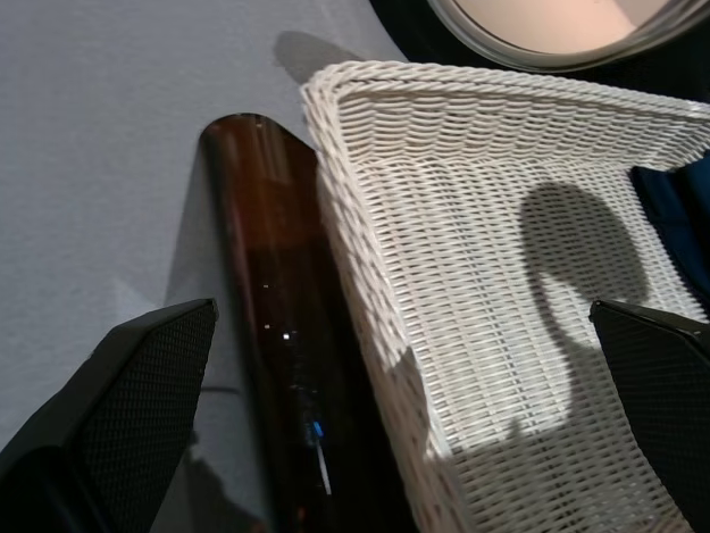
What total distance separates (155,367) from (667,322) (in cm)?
9.4

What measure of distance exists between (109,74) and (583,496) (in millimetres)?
767

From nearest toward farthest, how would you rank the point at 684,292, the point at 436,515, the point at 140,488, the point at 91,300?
the point at 140,488, the point at 436,515, the point at 684,292, the point at 91,300

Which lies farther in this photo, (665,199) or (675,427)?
(665,199)

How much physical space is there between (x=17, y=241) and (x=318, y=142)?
0.513m

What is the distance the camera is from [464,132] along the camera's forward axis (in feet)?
1.035

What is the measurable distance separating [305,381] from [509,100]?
0.231m

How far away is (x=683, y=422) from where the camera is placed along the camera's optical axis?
0.076 meters

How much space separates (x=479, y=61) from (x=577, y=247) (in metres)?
0.201

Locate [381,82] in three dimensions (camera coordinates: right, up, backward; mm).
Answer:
(15, 104, -254)

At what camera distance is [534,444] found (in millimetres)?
265

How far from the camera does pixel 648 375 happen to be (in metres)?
0.083

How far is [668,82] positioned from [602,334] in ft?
1.426

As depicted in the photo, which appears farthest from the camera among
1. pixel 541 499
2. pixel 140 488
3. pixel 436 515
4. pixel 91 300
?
pixel 91 300

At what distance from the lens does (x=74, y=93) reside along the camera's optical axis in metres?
0.634

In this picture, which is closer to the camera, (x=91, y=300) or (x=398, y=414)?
(x=398, y=414)

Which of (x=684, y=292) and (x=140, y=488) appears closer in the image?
(x=140, y=488)

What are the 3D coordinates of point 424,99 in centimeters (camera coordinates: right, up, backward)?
(4.3, 10.3, -27.7)

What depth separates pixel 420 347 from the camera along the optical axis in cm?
26.1

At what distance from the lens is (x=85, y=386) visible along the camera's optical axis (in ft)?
0.226

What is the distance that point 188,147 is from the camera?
0.647 meters

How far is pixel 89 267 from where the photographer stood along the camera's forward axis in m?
0.553

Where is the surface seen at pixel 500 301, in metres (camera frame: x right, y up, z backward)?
(0.097, -0.024, -0.297)
